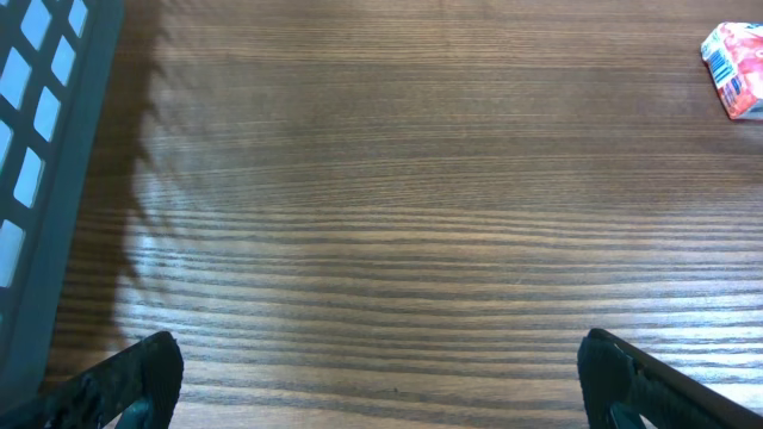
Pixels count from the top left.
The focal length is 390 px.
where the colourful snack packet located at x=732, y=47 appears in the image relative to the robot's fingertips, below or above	Above.
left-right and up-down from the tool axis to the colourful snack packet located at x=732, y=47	25.3 cm to the right; 5.9 cm up.
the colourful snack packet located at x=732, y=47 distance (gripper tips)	34.9 cm.
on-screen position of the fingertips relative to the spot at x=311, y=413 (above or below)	Above.
